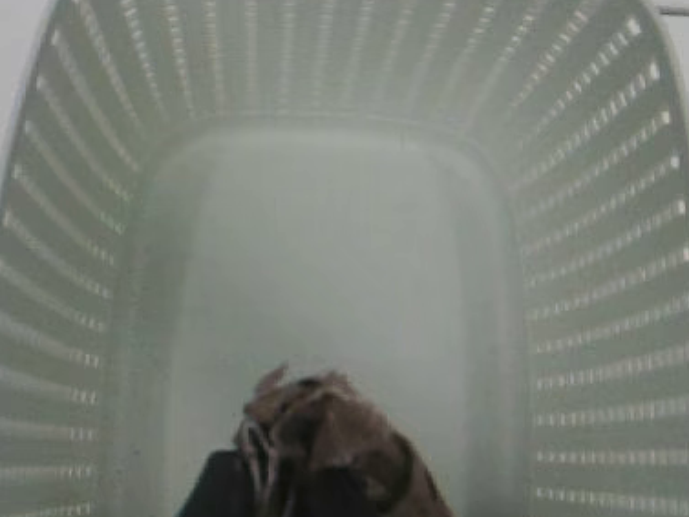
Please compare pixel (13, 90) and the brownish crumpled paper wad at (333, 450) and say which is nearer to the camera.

the brownish crumpled paper wad at (333, 450)

